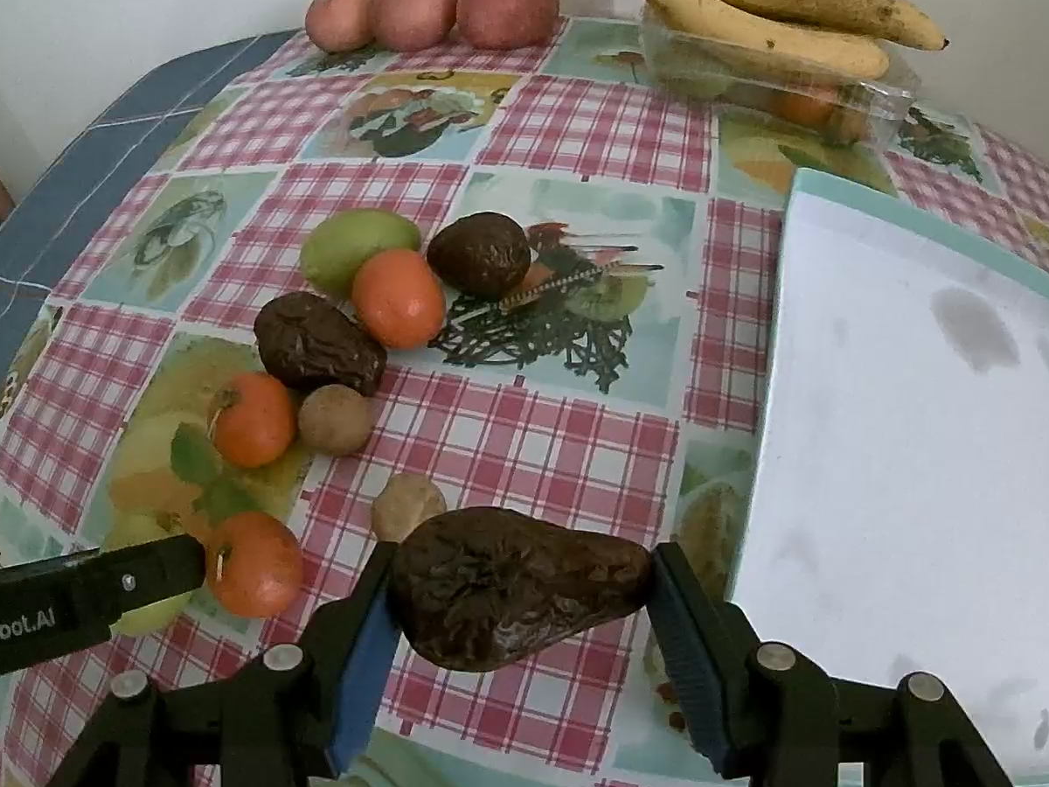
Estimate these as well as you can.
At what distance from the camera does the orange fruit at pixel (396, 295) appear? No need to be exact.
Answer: 19 centimetres
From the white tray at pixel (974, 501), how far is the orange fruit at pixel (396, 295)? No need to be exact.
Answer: 24 centimetres
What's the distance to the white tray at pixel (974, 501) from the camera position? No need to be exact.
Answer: 15 centimetres
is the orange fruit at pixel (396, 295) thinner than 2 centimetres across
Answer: no
